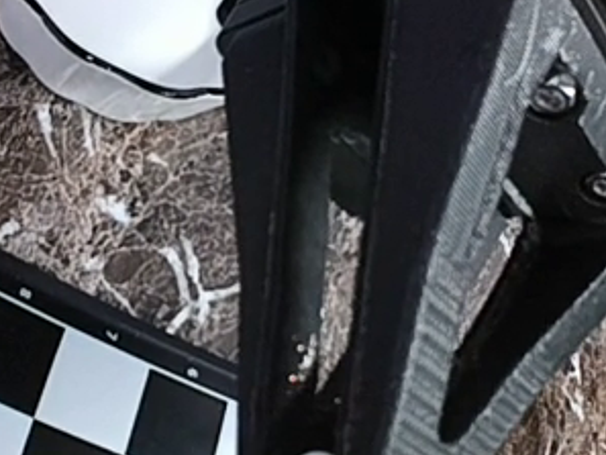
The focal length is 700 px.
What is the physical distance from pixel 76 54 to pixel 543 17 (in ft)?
0.577

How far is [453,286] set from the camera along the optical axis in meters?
0.080

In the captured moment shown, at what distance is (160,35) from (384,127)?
22.9cm

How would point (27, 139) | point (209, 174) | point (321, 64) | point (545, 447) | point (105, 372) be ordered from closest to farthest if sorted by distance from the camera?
point (321, 64), point (105, 372), point (27, 139), point (209, 174), point (545, 447)

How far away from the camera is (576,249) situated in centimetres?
10.9

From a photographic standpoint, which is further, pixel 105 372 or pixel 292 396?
pixel 105 372

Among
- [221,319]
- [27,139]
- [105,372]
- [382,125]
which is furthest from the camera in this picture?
[221,319]

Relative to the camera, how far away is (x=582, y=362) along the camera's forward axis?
0.416m

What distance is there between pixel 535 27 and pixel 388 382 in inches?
1.84

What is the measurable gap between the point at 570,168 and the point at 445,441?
0.156 ft

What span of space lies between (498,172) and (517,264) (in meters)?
0.034

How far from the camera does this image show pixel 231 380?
245 millimetres

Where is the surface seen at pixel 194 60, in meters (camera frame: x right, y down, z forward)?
(-0.046, -0.072, 0.293)

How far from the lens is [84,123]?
264 millimetres

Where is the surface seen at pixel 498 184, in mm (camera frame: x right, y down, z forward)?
(24, -5, 82)

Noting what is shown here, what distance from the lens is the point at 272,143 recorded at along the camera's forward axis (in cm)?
10.4

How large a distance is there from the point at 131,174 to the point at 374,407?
0.693 ft

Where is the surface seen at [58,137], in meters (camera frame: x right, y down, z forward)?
(-0.093, -0.034, 0.255)

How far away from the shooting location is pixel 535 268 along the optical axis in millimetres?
109

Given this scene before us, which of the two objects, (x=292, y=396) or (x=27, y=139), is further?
(x=27, y=139)

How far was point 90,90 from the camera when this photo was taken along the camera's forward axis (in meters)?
0.244

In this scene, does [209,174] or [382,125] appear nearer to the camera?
[382,125]

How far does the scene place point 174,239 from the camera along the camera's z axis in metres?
0.271
